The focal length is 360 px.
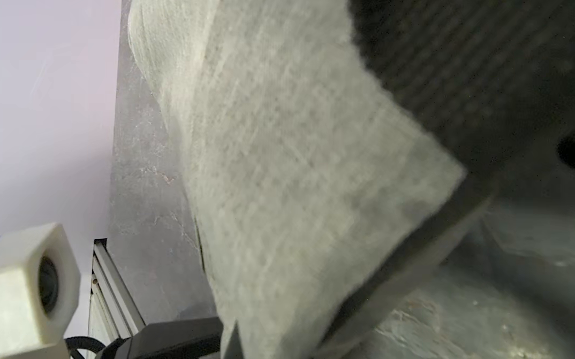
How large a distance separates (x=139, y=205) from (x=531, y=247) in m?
0.340

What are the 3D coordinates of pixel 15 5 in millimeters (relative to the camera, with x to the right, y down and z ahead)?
(-353, -209, 416)

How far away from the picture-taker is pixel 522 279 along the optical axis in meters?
0.108

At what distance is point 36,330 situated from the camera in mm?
96

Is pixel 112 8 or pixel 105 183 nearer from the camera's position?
pixel 112 8

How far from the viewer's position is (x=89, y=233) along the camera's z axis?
552 mm

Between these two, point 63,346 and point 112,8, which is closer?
point 63,346

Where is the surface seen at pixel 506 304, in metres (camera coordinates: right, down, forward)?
(0.061, 0.032, 0.111)

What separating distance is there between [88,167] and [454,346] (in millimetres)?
536

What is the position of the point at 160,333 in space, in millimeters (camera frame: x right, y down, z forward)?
(-58, 64, 167)

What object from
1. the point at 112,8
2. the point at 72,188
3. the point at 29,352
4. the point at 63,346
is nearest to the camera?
the point at 29,352

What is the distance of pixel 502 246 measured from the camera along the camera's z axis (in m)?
0.111

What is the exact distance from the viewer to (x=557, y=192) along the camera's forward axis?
100mm

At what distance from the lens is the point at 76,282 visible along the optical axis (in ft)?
0.405

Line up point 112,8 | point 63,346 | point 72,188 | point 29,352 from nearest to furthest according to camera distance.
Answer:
point 29,352 < point 63,346 < point 112,8 < point 72,188

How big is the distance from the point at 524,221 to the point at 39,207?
1.929ft

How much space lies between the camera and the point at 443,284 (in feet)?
0.409

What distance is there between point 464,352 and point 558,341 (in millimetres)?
26

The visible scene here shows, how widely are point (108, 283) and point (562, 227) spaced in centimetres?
48.0

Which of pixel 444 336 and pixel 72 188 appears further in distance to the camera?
pixel 72 188

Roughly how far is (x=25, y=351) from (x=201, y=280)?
164mm

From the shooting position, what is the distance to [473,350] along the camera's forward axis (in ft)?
0.392

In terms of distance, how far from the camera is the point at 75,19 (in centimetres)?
45.3
